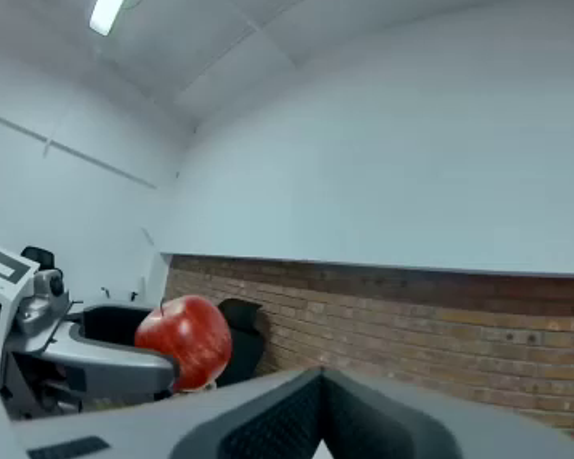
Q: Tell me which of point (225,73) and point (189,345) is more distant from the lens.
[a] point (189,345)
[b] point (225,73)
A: b
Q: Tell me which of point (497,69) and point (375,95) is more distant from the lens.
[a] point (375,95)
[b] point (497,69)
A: a
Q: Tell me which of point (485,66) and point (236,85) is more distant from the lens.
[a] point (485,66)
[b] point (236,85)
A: b
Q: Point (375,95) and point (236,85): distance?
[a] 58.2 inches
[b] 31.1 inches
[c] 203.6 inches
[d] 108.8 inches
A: a
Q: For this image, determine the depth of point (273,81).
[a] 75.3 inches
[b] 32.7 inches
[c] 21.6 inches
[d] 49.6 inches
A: a
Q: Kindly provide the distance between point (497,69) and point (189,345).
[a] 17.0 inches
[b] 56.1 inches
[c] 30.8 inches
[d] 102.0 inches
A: b
